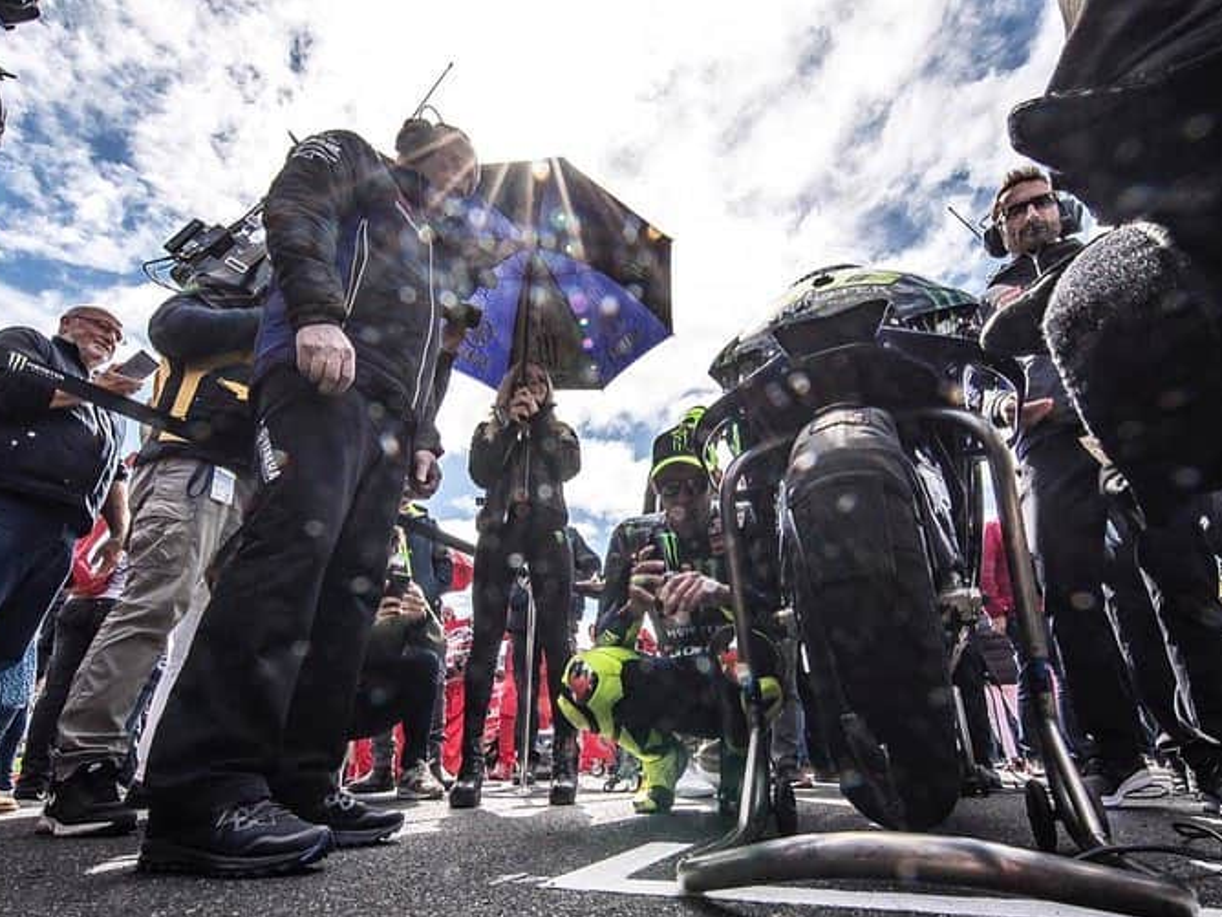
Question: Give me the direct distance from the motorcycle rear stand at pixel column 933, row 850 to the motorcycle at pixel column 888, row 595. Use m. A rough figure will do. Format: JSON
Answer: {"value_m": 0.5}

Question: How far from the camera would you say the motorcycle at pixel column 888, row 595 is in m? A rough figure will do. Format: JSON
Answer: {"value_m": 1.5}

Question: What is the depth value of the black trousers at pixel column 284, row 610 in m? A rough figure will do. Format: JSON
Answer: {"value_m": 1.7}

